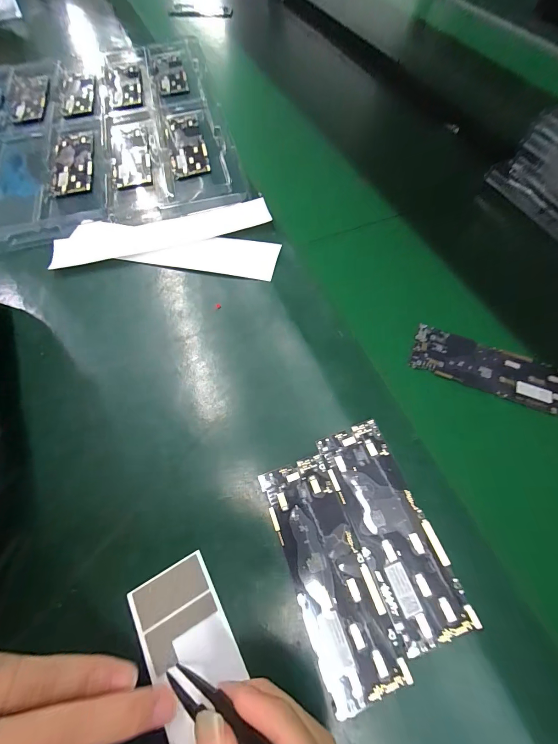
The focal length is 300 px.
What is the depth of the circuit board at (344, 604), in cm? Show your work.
Edges: (287, 469), (376, 702)
Real size ≈ 14.9 cm
Apparent size = √((376 − 287)² + (702 − 469)²) = 249 px
Depth = focal length × real size ÷ apparent size = 300 × 14.9 ÷ 249 = 18.0 cm
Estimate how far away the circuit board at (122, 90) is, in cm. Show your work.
Edges: (124, 67), (124, 110)
Real size ≈ 6.4 cm
Apparent size = 110 − 67 = 43 px
Depth = focal length × real size ÷ apparent size = 300 × 6.4 ÷ 43 = 44.7 cm
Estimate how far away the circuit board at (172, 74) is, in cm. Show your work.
Edges: (166, 56), (174, 96)
Real size ≈ 6.2 cm
Apparent size = √((174 − 166)² + (96 − 56)²) = 41 px
Depth = focal length × real size ÷ apparent size = 300 × 6.2 ÷ 41 = 45.4 cm
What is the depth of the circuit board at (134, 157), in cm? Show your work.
Edges: (129, 125), (133, 188)
Real size ≈ 7.9 cm
Apparent size = √((133 − 129)² + (188 − 125)²) = 63 px
Depth = focal length × real size ÷ apparent size = 300 × 7.9 ÷ 63 = 37.6 cm
